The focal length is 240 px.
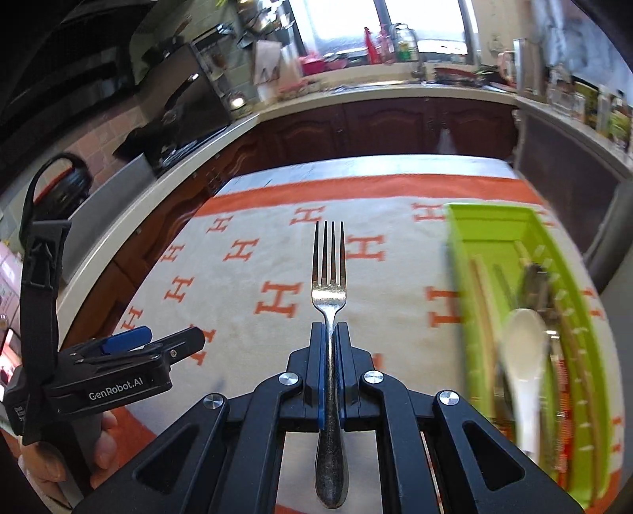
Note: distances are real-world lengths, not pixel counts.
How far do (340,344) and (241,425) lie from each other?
5.5 cm

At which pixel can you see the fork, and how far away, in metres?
(329, 293), 0.140 metres

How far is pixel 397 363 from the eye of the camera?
0.178m

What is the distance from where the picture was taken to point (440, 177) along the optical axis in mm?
354

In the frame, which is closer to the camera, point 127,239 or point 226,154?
point 127,239

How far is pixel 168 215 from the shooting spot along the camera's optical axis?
0.504 meters

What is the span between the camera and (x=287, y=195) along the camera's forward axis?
0.413 meters

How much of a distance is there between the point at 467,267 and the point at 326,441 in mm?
160

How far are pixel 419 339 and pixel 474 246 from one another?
0.432ft

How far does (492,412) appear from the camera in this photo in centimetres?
12.5

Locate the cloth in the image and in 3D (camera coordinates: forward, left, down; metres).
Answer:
[245,285], at (0.279, 0.096, 0.016)

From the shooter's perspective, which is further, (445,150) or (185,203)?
(445,150)

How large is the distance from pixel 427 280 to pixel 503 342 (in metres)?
0.101

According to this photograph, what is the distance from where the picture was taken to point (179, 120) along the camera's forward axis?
60.8 centimetres

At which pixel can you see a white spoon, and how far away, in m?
(522, 356), 0.129 m

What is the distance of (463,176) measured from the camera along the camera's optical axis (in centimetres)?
34.5

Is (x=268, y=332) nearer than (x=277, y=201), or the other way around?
(x=268, y=332)

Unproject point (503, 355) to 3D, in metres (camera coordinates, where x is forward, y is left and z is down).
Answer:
(0.135, -0.129, 0.061)

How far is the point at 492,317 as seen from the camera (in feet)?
0.574

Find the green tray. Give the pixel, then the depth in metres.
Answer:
(491, 222), 0.223 metres

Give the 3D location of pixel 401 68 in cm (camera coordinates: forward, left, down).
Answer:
(95.9, -42.0, -113.8)
